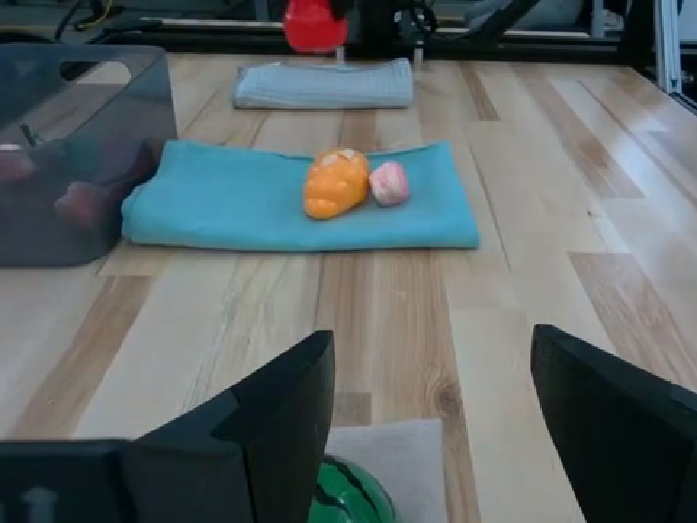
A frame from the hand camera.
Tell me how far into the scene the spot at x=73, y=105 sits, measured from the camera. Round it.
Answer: The spot at x=73, y=105 sits about 17 in away.
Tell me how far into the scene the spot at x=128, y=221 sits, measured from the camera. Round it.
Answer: The spot at x=128, y=221 sits about 12 in away.
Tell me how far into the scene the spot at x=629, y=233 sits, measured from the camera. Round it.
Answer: The spot at x=629, y=233 sits about 13 in away.
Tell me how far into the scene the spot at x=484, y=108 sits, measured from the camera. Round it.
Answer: The spot at x=484, y=108 sits about 20 in away.
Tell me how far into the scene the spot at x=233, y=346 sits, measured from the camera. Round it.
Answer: The spot at x=233, y=346 sits about 10 in away.
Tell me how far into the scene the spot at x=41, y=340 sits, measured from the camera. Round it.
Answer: The spot at x=41, y=340 sits about 10 in away.
